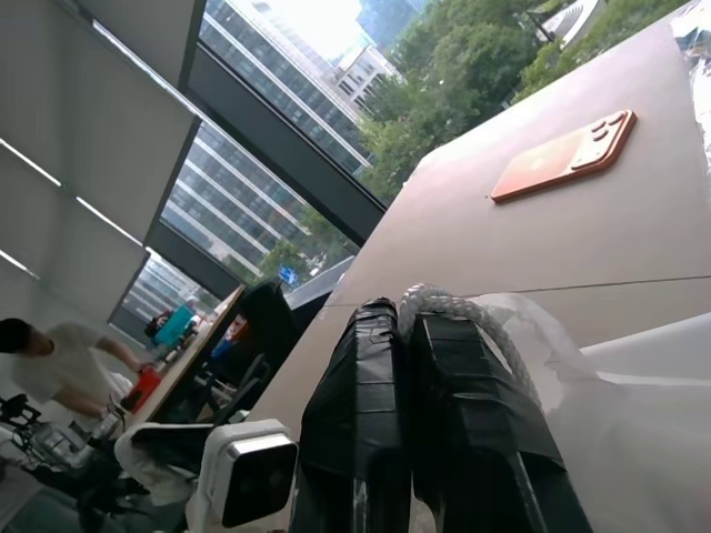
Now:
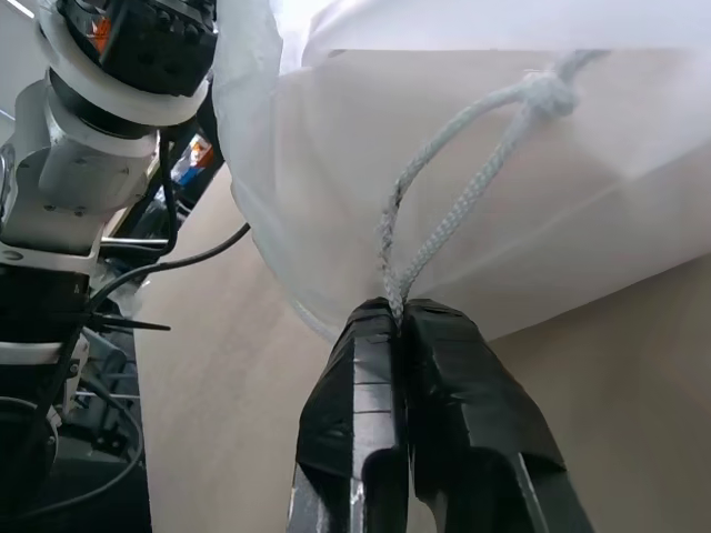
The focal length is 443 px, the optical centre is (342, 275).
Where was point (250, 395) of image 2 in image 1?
out of view
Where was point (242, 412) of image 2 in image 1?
out of view
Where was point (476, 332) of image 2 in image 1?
on the gripper
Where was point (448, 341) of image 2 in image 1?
on the gripper
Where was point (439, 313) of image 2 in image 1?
on the gripper
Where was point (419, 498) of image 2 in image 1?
on the gripper
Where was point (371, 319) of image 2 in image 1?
on the gripper
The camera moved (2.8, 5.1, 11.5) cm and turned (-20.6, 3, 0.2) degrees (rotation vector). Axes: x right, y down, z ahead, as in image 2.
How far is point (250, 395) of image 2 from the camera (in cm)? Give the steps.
Same point in image 1: out of view, so can't triangulate
Depth by eye ≈ 27.4 cm
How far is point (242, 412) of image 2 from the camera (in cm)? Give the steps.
Same point in image 1: out of view, so can't triangulate
Depth by eye ≈ 27.0 cm
